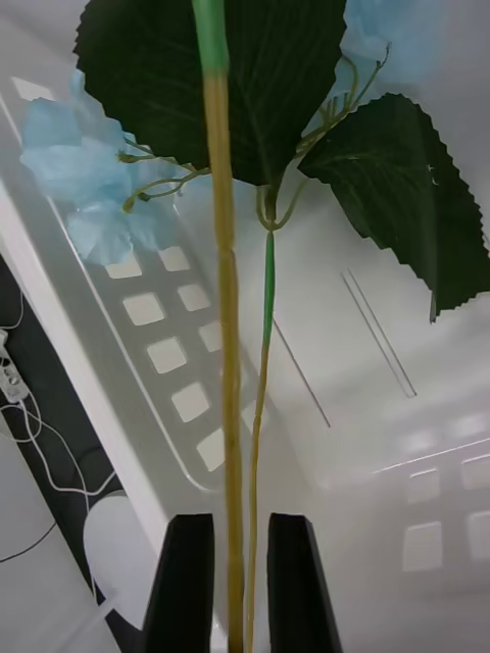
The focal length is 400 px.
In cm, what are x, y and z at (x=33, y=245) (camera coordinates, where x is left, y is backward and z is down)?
(8.8, -16.8, -3.4)

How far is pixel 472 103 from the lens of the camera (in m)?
0.181

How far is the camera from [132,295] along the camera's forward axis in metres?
0.196

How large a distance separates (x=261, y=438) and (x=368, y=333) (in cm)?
8.3

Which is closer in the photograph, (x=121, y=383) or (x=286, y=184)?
(x=121, y=383)

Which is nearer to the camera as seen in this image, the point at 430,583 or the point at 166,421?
the point at 430,583

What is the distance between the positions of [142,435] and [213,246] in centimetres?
12.2

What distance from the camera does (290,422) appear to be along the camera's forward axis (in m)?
0.242

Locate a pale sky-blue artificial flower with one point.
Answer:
[86, 168]

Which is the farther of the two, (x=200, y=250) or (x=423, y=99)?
(x=200, y=250)

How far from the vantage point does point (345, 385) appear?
22.5 centimetres

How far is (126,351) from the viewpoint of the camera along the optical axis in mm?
178

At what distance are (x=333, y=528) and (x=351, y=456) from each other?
0.136 feet

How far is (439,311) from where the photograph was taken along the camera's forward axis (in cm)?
19.0

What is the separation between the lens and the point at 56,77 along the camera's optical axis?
21.2cm

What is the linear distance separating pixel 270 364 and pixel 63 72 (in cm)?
20.0

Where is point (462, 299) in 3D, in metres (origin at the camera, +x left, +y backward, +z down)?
(-0.103, -0.186, -0.013)

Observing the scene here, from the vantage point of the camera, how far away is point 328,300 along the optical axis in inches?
8.68
